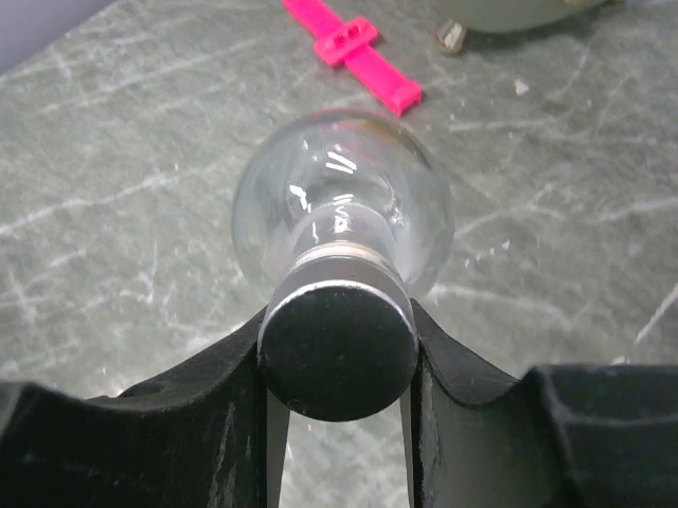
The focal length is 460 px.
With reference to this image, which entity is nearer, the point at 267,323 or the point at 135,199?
the point at 267,323

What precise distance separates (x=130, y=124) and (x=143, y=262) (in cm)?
12.3

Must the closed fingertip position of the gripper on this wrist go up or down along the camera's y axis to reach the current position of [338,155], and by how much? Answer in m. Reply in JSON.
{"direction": "up", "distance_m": 0.054}

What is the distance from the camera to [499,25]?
1.108 ft

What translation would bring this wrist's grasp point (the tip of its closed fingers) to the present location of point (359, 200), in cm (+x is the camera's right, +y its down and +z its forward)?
(0.4, -3.7, 1.3)

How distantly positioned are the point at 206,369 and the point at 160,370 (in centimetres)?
24.3

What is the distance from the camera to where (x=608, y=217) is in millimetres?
310

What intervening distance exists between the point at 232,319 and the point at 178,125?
0.553 feet

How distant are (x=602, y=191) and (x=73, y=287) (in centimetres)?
38.3

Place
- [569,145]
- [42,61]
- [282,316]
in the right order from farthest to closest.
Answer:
[42,61] > [569,145] > [282,316]

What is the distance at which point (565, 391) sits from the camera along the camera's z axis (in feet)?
0.108

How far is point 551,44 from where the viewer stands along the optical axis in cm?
36.6

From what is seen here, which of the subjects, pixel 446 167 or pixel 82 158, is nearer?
pixel 446 167

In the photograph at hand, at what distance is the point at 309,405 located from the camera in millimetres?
103

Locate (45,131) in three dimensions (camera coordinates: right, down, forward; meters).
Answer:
(-0.239, -0.100, 0.385)

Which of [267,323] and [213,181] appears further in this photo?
[213,181]

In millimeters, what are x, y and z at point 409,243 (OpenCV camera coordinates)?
(26, -4, 167)

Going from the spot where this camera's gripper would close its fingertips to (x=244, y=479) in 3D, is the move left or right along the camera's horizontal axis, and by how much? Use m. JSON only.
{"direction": "left", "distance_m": 0.021}

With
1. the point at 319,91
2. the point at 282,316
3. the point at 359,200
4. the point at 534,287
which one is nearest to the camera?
the point at 282,316

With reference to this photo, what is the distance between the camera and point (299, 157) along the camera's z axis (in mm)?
169

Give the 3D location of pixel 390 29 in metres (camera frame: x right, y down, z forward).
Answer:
(0.044, -0.192, 0.387)

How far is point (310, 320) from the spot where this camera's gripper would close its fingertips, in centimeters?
5.2

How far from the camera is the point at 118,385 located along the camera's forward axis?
1.006ft

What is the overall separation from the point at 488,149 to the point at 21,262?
13.92 inches

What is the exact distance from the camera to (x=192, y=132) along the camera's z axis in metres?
0.370

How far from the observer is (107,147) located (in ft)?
1.226

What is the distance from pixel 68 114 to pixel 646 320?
462mm
